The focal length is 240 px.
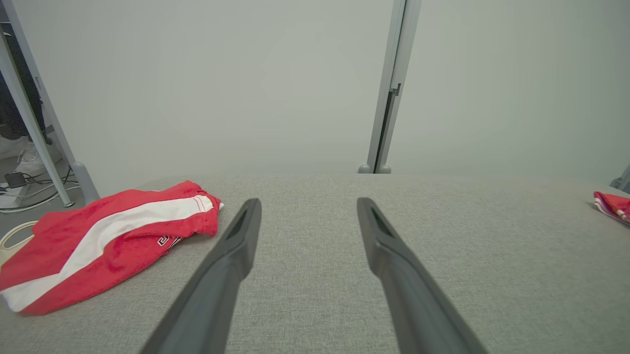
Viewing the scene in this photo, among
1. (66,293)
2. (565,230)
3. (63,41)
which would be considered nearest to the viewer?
(66,293)

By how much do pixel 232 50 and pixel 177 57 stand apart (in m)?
0.155

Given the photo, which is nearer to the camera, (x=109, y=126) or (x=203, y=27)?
(x=203, y=27)

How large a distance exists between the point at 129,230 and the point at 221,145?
0.556 m

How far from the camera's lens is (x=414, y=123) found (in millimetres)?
780

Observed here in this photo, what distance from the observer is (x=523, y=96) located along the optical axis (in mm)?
741

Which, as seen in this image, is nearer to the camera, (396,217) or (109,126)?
(396,217)

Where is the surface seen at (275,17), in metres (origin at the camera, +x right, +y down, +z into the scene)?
(-0.102, -0.442, 0.620)

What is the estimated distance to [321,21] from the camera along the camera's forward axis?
62.9cm

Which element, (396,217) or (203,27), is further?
(203,27)

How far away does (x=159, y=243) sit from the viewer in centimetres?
28.1

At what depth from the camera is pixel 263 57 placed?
66.7cm

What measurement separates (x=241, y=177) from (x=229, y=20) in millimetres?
446

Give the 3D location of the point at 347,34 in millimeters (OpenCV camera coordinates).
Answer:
(89, -414, 647)

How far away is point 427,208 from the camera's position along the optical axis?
379 millimetres

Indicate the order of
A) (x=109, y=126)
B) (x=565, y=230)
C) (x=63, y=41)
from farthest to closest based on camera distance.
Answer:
(x=109, y=126), (x=63, y=41), (x=565, y=230)

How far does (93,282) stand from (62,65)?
0.764 meters

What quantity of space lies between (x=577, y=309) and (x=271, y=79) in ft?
2.466

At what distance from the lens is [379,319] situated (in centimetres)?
22.4

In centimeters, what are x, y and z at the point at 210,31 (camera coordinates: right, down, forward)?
(-27.5, -41.3, 62.9)

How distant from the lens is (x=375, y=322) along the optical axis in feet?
0.729

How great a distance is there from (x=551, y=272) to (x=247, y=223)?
1.197ft

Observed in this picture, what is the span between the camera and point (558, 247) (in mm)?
310
